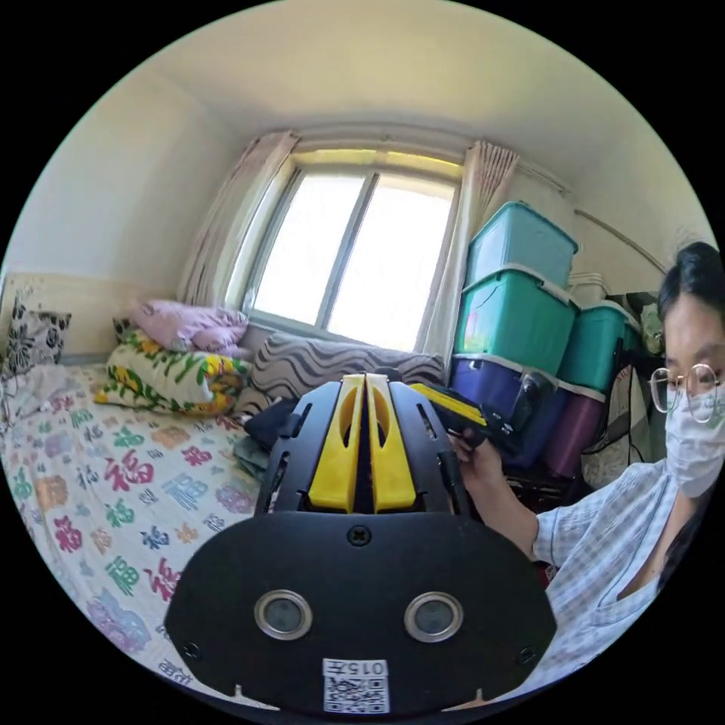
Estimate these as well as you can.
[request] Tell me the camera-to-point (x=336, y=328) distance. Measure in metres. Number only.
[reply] 1.74
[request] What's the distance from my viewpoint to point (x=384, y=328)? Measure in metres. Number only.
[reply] 1.68
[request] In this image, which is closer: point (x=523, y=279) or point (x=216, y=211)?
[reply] point (x=523, y=279)
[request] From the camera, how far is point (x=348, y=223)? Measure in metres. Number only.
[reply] 1.63
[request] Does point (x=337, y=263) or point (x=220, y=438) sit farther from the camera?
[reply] point (x=337, y=263)
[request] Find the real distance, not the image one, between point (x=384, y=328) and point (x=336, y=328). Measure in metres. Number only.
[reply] 0.40
